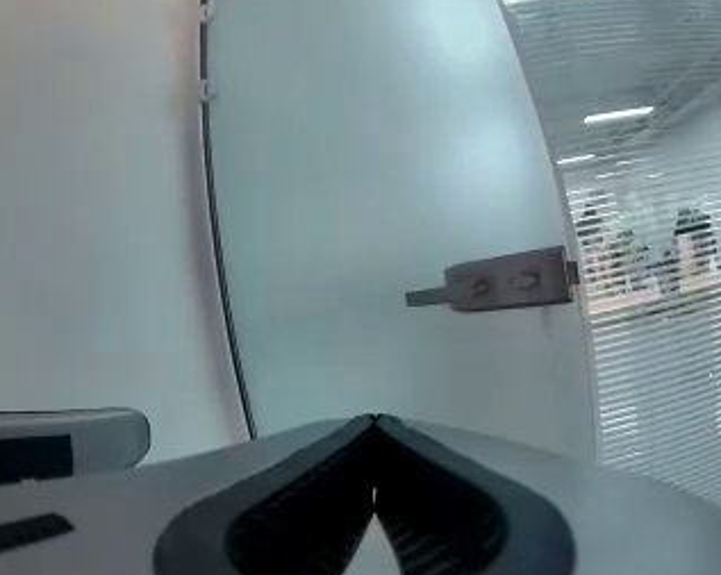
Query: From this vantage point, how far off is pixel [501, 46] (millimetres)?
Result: around 391 mm
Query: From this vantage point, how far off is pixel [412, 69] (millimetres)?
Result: around 493 mm
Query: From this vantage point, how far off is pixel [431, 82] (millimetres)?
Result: around 477 mm
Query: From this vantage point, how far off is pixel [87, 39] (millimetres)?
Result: around 583 mm
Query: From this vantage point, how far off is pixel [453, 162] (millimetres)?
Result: around 479 mm
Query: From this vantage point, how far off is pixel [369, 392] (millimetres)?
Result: around 680 mm
